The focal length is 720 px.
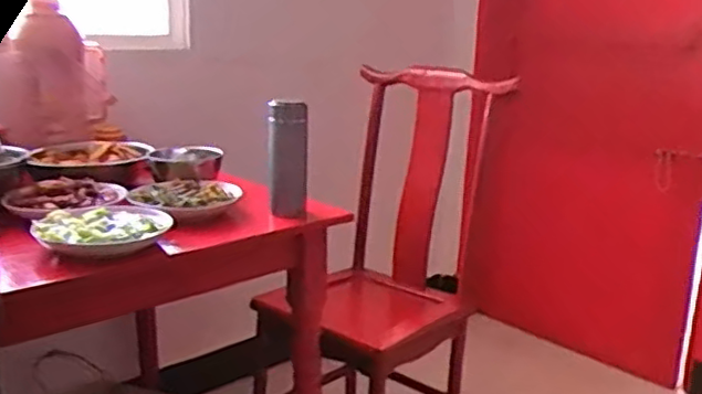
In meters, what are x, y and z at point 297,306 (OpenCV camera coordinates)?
(-0.094, 0.194, 1.271)

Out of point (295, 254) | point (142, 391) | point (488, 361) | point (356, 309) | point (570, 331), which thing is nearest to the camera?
point (295, 254)

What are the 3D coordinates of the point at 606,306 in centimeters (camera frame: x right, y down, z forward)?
(90.8, 38.9, 254.9)

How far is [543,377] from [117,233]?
1553 millimetres

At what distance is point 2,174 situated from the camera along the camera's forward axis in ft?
3.937

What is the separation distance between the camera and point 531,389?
2.118 metres

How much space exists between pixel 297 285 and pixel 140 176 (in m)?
0.356

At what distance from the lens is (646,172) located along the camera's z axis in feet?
7.869

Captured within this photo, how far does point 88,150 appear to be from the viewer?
1.479 meters

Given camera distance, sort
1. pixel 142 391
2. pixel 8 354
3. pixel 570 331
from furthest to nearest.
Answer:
pixel 570 331
pixel 142 391
pixel 8 354

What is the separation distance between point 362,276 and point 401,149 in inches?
13.94

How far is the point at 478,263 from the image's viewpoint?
2.426m

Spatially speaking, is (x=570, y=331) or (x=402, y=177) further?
(x=570, y=331)

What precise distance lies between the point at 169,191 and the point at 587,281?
70.06 inches

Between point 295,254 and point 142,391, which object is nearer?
point 295,254

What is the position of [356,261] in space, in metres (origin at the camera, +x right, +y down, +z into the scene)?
(0.014, 0.165, 1.848)

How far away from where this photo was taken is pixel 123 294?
3.258 ft

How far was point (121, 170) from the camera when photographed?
1302 millimetres

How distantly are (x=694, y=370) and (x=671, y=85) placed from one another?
853 millimetres

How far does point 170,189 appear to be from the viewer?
1.249 m

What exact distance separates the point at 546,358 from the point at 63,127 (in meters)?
1.566

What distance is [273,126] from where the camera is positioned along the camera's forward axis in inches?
46.13

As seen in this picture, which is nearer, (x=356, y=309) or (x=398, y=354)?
(x=398, y=354)
